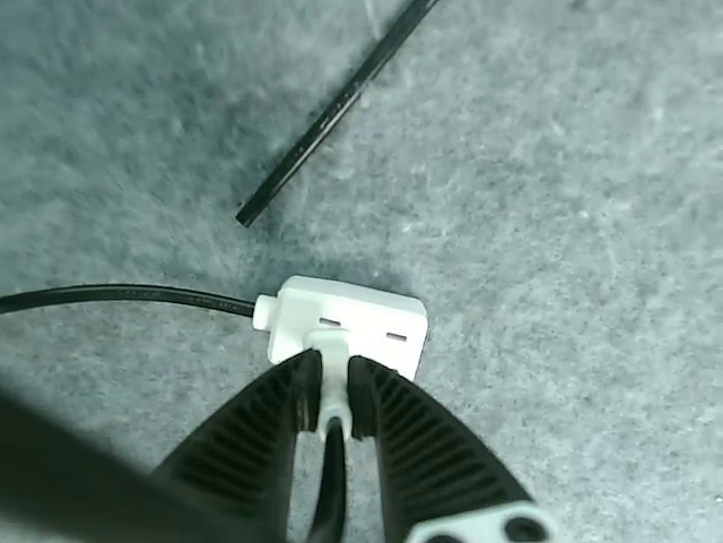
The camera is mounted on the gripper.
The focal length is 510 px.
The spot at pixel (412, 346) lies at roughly 16.0 cm from the camera.
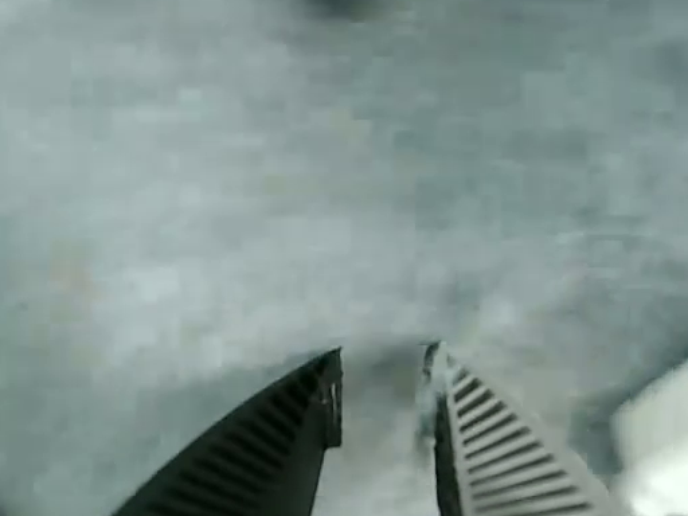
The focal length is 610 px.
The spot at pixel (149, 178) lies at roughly 10.6 cm from the camera.
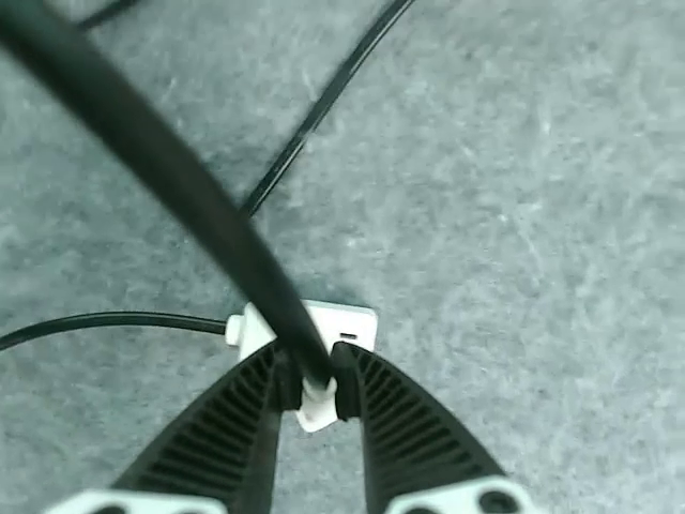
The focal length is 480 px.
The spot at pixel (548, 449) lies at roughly 18.6 cm from the camera.
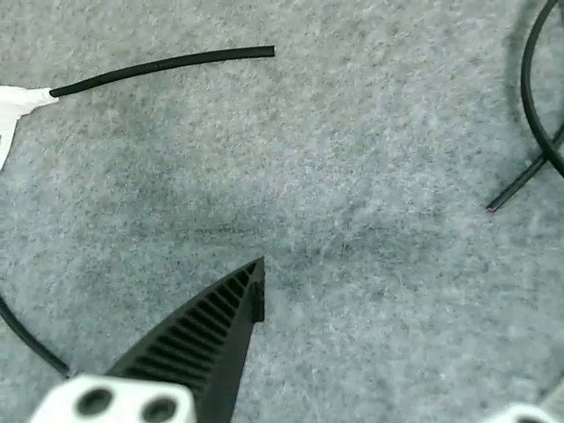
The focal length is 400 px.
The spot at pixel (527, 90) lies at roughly 16.1 cm from the camera.
